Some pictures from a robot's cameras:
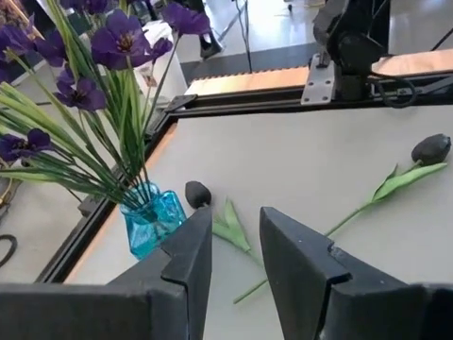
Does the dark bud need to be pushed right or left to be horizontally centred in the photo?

left

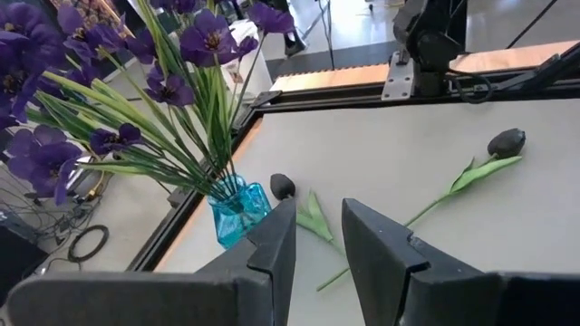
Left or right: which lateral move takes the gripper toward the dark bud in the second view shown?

right

